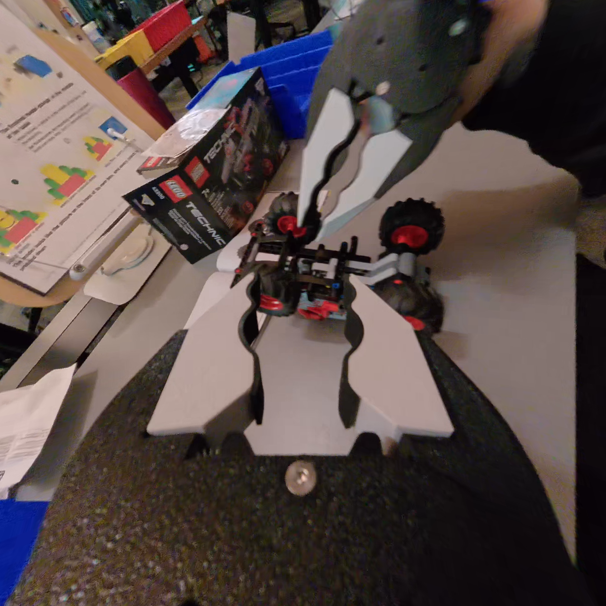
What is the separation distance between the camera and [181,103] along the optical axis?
3059 millimetres

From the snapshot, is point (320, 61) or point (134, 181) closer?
point (134, 181)

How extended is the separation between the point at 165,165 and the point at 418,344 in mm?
393

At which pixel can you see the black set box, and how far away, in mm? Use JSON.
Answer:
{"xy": [210, 183], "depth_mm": 373}

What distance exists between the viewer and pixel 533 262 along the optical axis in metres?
0.261

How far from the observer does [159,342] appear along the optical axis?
1.232 ft

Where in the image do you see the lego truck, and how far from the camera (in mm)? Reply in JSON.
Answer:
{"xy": [324, 265], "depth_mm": 240}

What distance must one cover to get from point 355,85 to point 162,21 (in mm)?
2260

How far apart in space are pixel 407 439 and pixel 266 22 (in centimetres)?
379.3

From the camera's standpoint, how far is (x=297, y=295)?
0.719 feet

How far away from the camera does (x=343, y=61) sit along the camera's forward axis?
16.4 centimetres

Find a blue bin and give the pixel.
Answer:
(288, 82)

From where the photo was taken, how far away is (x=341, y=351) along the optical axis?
0.279 m

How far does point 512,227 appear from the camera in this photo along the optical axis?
287 millimetres

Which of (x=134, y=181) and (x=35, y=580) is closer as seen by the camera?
(x=35, y=580)

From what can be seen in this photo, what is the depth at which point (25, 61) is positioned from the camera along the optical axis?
33.1cm

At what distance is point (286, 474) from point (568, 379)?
26.8cm

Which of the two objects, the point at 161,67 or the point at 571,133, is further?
the point at 161,67

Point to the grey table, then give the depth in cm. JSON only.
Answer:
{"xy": [491, 344], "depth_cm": 23.6}

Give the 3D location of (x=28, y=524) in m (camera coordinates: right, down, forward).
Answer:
(-0.267, 0.215, 0.247)

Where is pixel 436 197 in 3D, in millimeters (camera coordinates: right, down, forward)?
(180, -143, 344)
